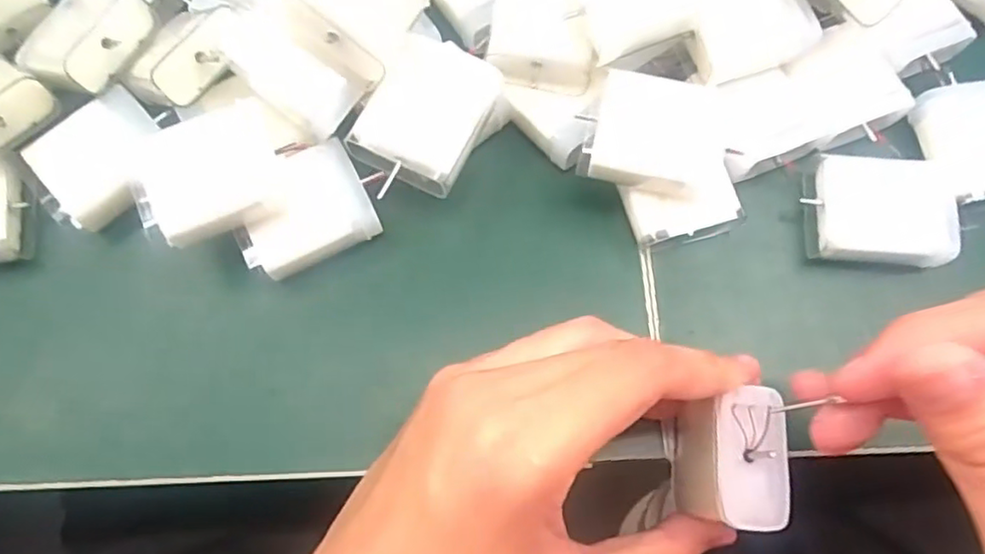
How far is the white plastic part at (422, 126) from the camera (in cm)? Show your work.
Edges: (460, 48), (386, 172)
True span ≈ 5.4 cm
Span in pixels = √((460 - 386)² + (172 - 48)²) = 144 px
Focal length ≈ 650 px
Distance from the camera = focal length × true span / span in pixels = 650 × 5.4 / 144 = 24.4 cm
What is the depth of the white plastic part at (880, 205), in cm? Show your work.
Edges: (800, 201), (959, 212)
True span ≈ 6.4 cm
Span in pixels = √((959 - 800)² + (212 - 201)²) = 159 px
Distance from the camera = focal length × true span / span in pixels = 650 × 6.4 / 159 = 26.2 cm
